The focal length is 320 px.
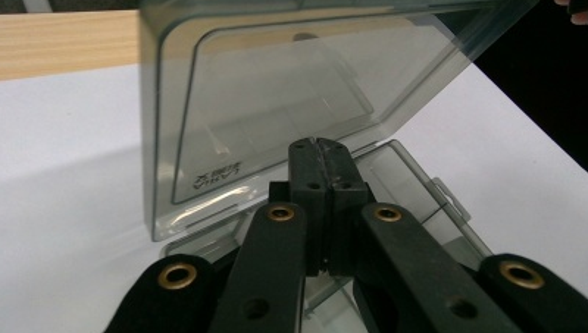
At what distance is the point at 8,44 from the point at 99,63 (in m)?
0.065

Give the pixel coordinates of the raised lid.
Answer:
[299, 93]

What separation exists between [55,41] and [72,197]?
0.169m

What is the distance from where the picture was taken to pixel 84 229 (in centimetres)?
18.7

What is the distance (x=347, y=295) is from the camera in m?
0.216

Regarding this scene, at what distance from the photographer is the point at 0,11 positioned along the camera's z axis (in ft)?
3.318

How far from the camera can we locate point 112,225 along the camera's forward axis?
0.193 m

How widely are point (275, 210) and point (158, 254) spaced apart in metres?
0.147

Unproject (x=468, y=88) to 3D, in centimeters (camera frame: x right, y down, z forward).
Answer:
(24.3, -10.9, 44.4)

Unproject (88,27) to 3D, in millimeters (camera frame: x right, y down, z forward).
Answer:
(-193, -132, 298)

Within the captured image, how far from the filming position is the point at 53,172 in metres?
0.198

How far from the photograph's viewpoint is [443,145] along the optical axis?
35.1 cm

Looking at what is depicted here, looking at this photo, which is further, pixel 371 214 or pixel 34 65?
pixel 34 65

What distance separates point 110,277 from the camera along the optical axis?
178 millimetres

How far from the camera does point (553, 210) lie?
0.360 metres

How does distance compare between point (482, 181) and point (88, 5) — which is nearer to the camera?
point (482, 181)

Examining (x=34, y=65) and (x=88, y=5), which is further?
(x=88, y=5)

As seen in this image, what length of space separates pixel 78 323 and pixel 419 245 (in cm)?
18.0
